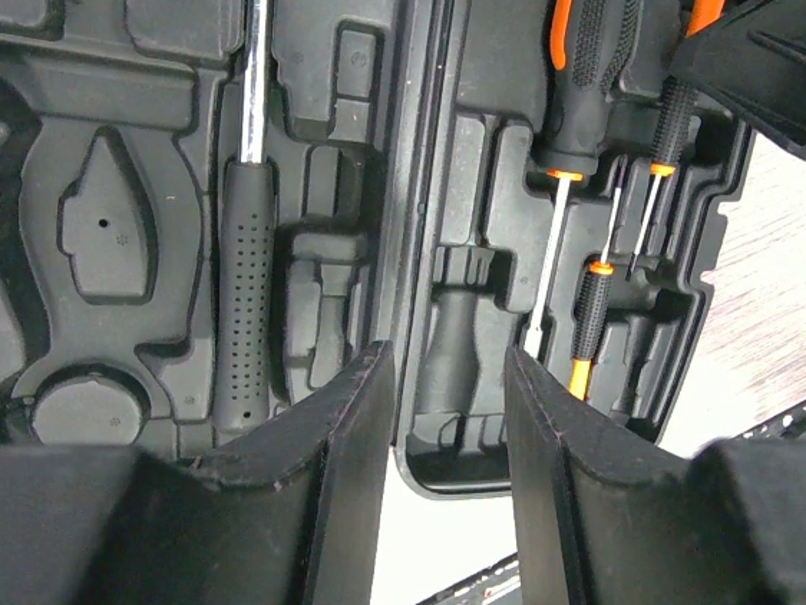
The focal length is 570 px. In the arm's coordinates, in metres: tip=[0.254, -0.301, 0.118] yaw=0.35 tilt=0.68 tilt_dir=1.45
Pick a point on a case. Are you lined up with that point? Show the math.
Case: pixel (408, 93)
Spot straight below the gripper: (384, 284)
Gap right in the image ≈ 0.010 m
Gap up in the image ≈ 0.069 m
Image right, in the arm's axes = (cos(yaw), sin(yaw)) = (cos(0.35), sin(0.35)) = (0.939, 0.343)
Image up, in the arm's axes = (-sin(yaw), cos(yaw)) = (-0.343, 0.939)
Move = gap right × image right + gap up × image up = 0.010 × (0.939, 0.343) + 0.069 × (-0.343, 0.939) = (-0.014, 0.068) m
Goal = tip + move = (0.254, -0.301) + (-0.014, 0.068) = (0.240, -0.233) m
Distance to move = √((-0.014)² + 0.068²) = 0.069 m
Lined up (within 0.02 m)? 0.069 ≥ 0.02, so no
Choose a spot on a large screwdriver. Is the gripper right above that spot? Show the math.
Large screwdriver: pixel (593, 26)
Spot straight below the gripper: (384, 284)
Gap right in the image ≈ 0.079 m
Gap up in the image ≈ 0.094 m
Image right, in the arm's axes = (cos(yaw), sin(yaw)) = (cos(0.35), sin(0.35)) = (0.939, 0.343)
Image up, in the arm's axes = (-sin(yaw), cos(yaw)) = (-0.343, 0.939)
Move = gap right × image right + gap up × image up = 0.079 × (0.939, 0.343) + 0.094 × (-0.343, 0.939) = (0.042, 0.115) m
Goal = tip + move = (0.254, -0.301) + (0.042, 0.115) = (0.296, -0.186) m
Distance to move = √(0.042² + 0.115²) = 0.122 m
Lined up (within 0.02 m)? 0.122 ≥ 0.02, so no
